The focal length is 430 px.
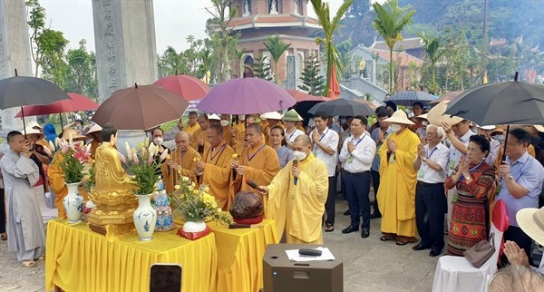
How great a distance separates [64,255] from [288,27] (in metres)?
38.7

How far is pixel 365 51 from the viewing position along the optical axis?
6088cm

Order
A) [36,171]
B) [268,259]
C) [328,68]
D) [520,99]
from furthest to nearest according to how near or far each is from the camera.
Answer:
[328,68] → [36,171] → [520,99] → [268,259]

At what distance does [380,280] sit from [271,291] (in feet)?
7.54

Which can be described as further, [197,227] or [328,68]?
[328,68]

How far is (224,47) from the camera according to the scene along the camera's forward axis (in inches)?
1220

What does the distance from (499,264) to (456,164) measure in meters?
1.27

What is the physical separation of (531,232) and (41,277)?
4749 mm

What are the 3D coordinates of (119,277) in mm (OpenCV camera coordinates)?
(-1240, 1071, 3465)

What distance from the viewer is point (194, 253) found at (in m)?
3.39

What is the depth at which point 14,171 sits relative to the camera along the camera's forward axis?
16.0 ft

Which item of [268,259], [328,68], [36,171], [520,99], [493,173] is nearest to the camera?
[268,259]

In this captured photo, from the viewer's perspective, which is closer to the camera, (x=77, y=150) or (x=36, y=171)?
(x=77, y=150)

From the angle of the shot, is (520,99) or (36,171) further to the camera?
(36,171)

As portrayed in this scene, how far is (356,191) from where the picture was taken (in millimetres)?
5781

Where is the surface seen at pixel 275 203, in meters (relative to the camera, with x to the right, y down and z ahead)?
(0.03, 0.60, 4.45)

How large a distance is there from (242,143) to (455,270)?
10.2 ft

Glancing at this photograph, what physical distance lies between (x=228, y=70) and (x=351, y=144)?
26.9m

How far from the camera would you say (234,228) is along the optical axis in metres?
3.63

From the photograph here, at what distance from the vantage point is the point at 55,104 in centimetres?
603

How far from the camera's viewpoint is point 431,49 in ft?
73.7

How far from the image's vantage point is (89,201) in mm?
4102

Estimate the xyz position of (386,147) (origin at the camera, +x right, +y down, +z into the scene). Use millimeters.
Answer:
(1521, 18, 5660)
